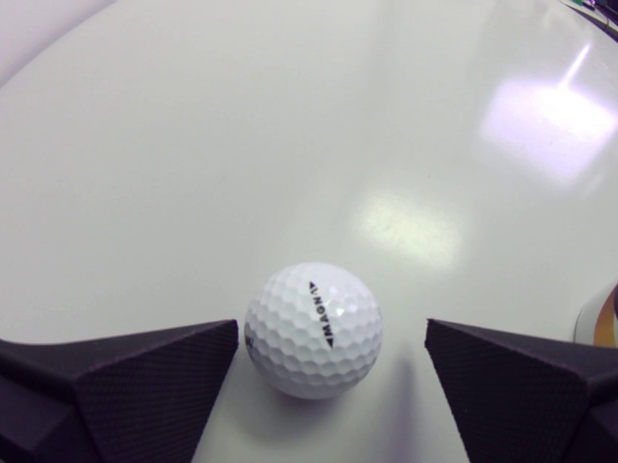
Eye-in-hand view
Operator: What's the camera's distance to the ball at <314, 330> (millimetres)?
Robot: Approx. 85 millimetres
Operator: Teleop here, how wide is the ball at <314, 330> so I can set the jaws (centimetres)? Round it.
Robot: Approx. 4 centimetres
